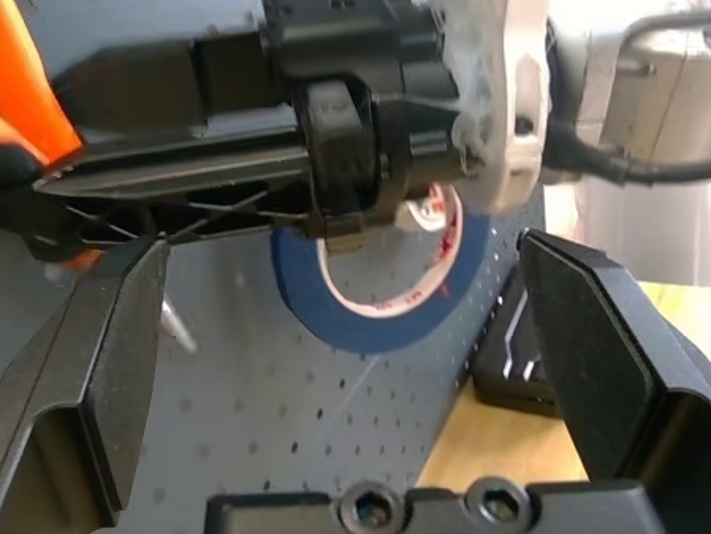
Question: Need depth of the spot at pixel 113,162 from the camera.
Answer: ~14.5 cm

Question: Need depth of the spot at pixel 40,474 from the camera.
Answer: ~7.7 cm

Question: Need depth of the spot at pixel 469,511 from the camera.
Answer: ~6.4 cm

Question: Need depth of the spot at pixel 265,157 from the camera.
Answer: ~14.9 cm

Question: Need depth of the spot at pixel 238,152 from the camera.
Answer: ~15.0 cm

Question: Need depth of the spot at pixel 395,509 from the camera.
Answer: ~6.4 cm

